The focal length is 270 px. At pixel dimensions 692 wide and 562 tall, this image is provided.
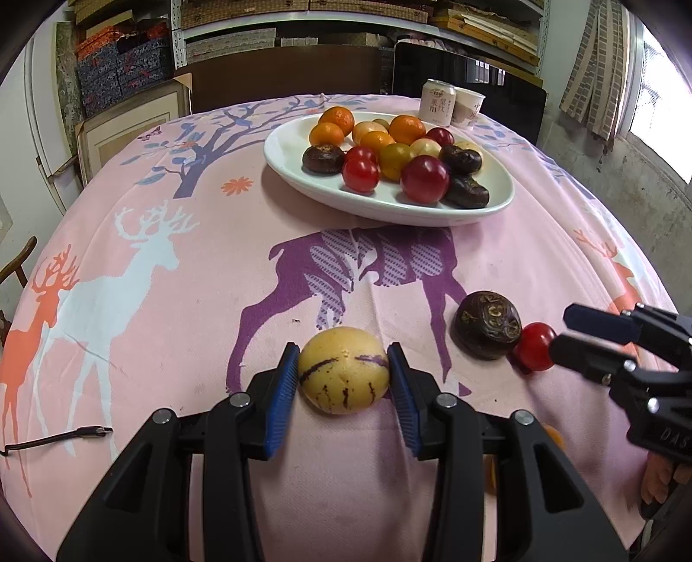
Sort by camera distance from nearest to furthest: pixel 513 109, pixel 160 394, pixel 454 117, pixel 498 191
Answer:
pixel 160 394 < pixel 498 191 < pixel 454 117 < pixel 513 109

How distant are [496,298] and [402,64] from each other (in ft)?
11.28

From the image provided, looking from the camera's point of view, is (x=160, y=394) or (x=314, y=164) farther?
(x=314, y=164)

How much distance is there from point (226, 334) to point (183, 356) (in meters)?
0.03

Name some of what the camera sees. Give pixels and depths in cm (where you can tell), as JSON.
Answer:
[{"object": "red tomato", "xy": [535, 346], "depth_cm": 11.9}, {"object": "thin cable", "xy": [56, 439]}, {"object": "paper cup", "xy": [468, 108], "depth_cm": 39.1}, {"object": "white plate", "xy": [294, 169]}, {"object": "dark brown wrinkled fruit", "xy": [488, 324], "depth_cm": 12.8}, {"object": "drink can", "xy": [438, 102], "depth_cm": 37.7}]

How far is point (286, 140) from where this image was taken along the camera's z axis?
0.827 feet

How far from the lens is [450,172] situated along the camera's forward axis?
21.4 cm

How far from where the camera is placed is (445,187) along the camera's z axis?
0.637 feet

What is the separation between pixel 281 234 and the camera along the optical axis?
192mm

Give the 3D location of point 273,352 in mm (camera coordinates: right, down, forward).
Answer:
(-36, 36, 135)

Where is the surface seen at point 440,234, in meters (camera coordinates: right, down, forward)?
(0.079, -0.040, 0.200)

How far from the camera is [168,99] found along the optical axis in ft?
2.35

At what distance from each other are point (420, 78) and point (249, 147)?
2992 mm

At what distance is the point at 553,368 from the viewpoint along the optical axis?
0.13 metres

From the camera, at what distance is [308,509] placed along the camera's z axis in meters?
0.09

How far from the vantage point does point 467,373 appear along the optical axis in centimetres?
13.0

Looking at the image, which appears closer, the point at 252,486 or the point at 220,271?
the point at 252,486

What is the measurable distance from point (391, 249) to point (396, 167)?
0.283 ft
